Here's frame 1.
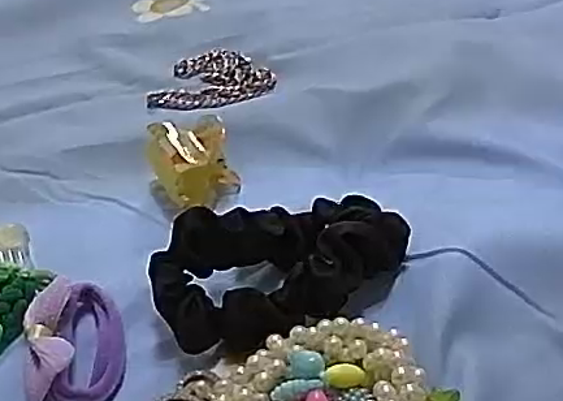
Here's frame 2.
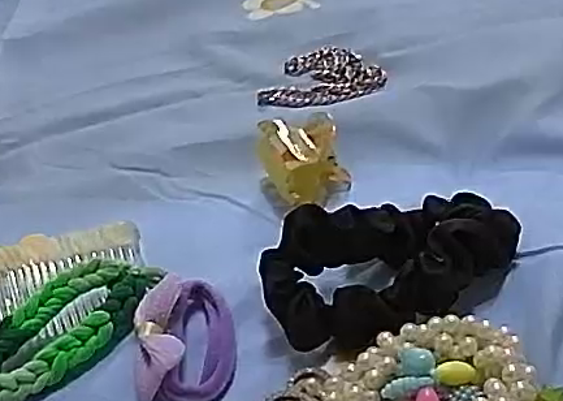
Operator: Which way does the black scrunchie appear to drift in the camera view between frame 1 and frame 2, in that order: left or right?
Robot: Right
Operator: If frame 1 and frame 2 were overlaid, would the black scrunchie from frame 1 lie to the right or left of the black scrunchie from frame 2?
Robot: Left
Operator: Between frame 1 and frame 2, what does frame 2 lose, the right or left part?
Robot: Right
